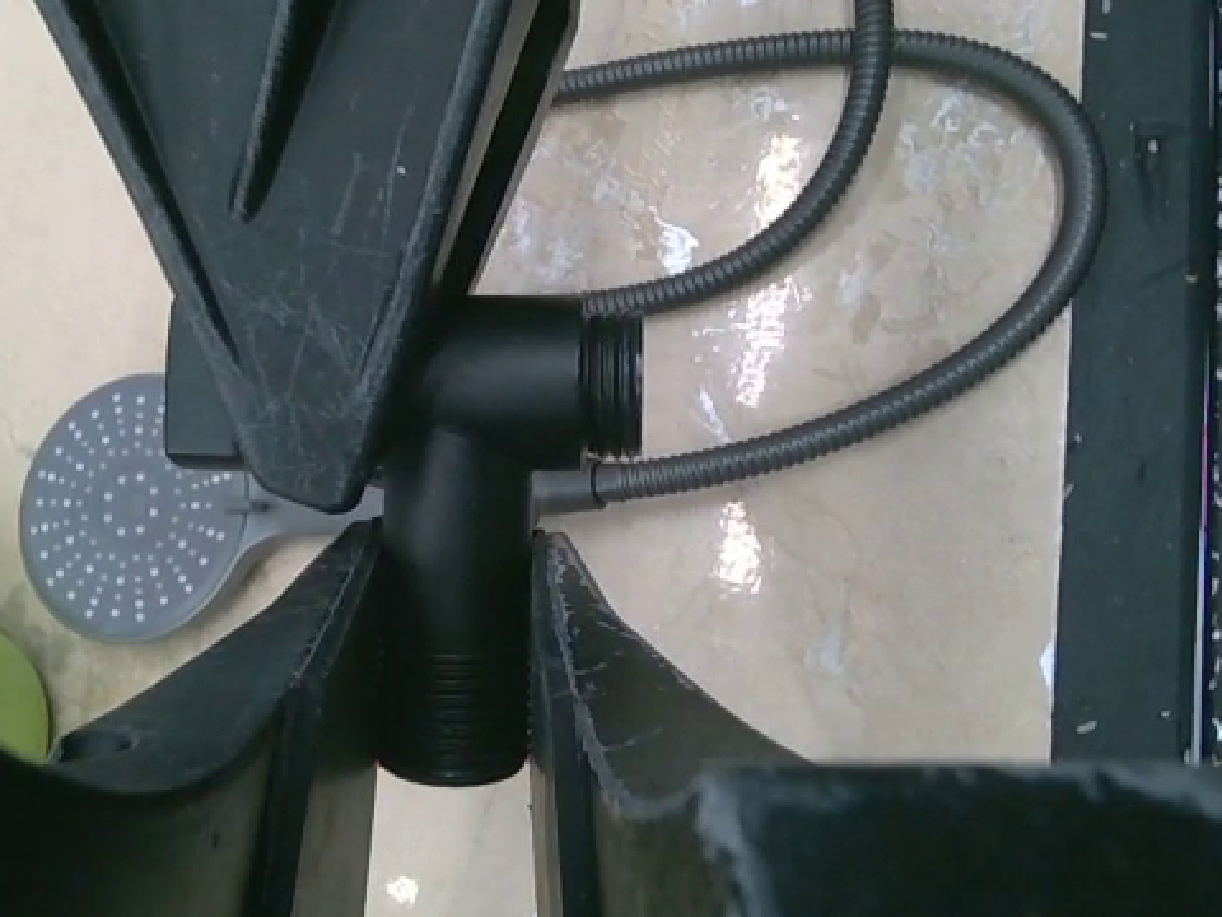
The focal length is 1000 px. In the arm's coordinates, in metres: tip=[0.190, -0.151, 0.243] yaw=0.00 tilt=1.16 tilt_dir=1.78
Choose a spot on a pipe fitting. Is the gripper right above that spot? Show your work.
Pipe fitting: at (502, 396)
Spot straight below the gripper: (756, 616)
Offset right in the image ≈ 0.019 m, ignoring height (the point only appears left of the landing spot because of the viewpoint)
Offset up in the image ≈ 0.016 m
Image right, in the arm's axes = (cos(yaw), sin(yaw)) = (cos(0.00), sin(0.00)) = (1.000, 0.000)
Image up, in the arm's axes = (-sin(yaw), cos(yaw)) = (0.000, 1.000)
Move = offset right * image right + offset up * image up = 0.019 * (1.000, 0.000) + 0.016 * (0.000, 1.000) = (0.019, 0.016) m
Goal = tip + move = (0.190, -0.151) + (0.019, 0.016) = (0.209, -0.135) m
Distance to move = sqrt(0.019^2 + 0.016^2) = 0.025 m
Lined up (within 0.02 m)? 0.025 >= 0.02, so no
